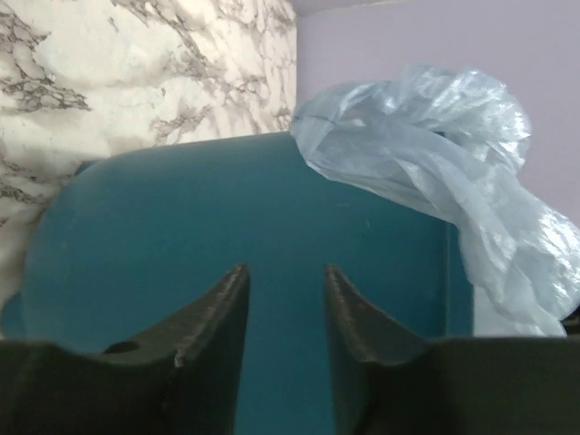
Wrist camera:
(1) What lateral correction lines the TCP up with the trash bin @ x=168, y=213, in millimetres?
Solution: Left by 64 millimetres.
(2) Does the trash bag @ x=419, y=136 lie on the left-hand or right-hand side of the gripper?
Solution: Right.
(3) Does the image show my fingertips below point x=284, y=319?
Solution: No.
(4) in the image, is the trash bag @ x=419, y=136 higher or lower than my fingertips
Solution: Higher.
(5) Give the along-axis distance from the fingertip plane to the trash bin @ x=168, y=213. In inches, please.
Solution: 2 inches.
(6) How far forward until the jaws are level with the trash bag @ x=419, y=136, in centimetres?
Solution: 2 centimetres.
